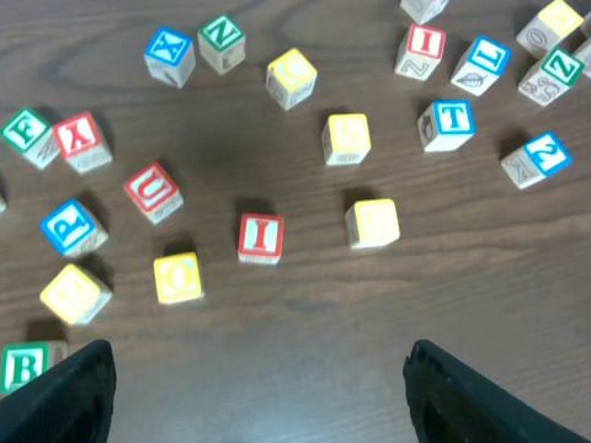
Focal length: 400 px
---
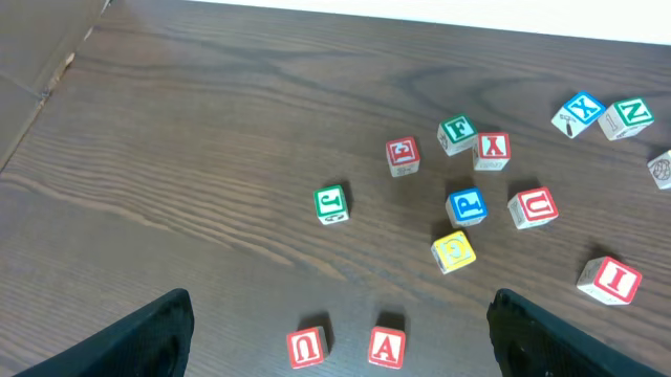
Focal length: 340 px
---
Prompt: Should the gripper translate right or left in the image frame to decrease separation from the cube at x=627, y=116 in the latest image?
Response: right

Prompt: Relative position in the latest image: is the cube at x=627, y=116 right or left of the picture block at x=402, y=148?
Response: right

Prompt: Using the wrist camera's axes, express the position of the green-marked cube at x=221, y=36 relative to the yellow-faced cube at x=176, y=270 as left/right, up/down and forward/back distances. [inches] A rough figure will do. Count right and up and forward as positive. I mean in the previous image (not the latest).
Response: (1, 7, 2)

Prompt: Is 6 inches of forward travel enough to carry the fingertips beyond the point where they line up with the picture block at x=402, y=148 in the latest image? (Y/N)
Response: N

